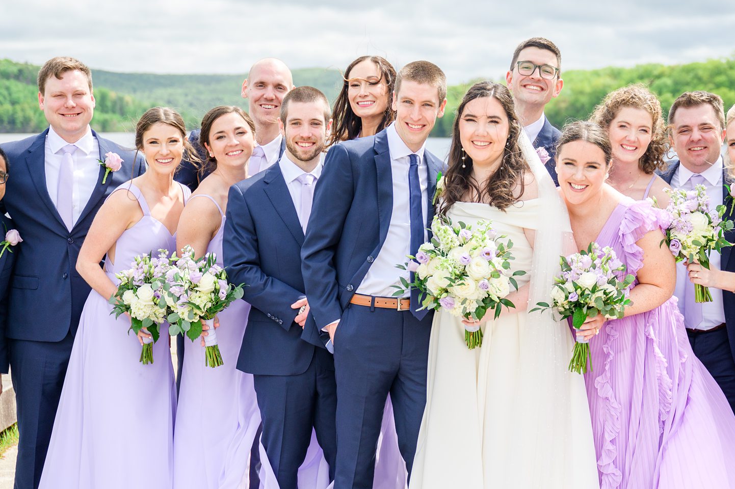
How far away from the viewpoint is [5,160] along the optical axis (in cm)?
483

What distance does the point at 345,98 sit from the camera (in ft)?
16.8

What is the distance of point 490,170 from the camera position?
409cm

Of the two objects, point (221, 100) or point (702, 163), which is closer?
point (702, 163)

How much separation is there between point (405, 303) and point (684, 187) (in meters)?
1.71

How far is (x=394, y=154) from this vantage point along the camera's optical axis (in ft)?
13.8

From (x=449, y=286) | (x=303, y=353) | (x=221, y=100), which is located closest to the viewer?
(x=449, y=286)

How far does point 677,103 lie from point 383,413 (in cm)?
233

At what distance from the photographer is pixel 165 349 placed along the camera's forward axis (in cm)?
477

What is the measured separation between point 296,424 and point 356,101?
1.75 meters

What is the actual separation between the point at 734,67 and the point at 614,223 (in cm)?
3117

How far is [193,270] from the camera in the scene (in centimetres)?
440

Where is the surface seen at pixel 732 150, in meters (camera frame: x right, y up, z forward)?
(1.75, 0.45, 4.31)

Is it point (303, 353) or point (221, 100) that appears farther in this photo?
point (221, 100)

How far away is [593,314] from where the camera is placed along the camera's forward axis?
3.82 metres

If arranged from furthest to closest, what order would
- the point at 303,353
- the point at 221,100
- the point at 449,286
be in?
the point at 221,100
the point at 303,353
the point at 449,286

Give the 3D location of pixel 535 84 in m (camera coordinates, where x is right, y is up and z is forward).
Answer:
(1.00, 0.95, 5.42)

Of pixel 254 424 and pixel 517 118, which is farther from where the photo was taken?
pixel 254 424

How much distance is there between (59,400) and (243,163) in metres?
1.57

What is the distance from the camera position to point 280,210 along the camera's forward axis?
4.55 m

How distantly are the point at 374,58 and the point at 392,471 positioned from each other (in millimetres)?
2257

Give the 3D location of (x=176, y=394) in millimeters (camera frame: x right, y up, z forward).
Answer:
(-1035, -817, 5025)

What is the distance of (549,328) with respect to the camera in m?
4.03
